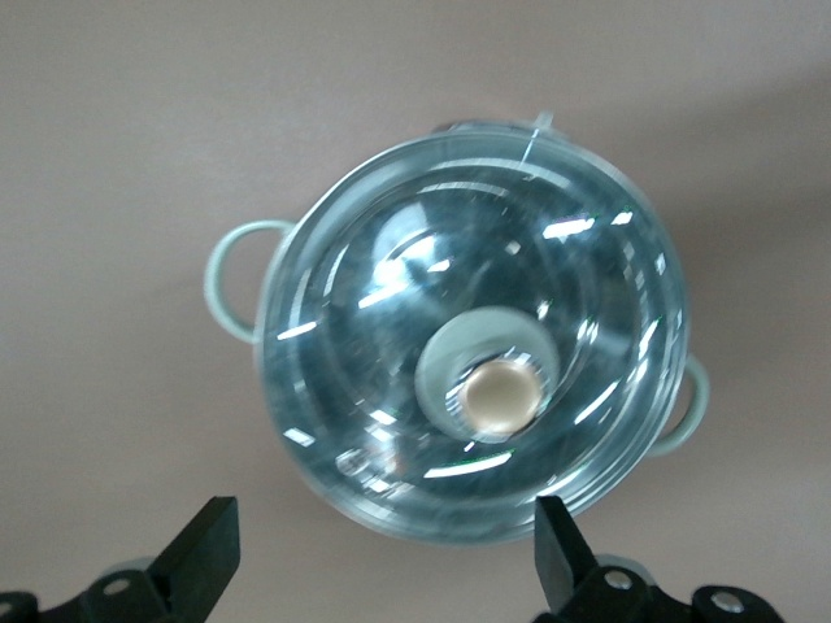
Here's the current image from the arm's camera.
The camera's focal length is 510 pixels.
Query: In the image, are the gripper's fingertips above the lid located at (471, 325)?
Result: No.
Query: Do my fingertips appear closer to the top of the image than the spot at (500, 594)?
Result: Yes.
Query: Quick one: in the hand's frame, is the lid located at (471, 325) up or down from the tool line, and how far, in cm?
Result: It's 5.1 cm up.
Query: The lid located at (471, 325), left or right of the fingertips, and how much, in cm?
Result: 3.6 cm right.
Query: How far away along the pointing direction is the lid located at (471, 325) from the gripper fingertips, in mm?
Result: 87 mm in the pointing direction.
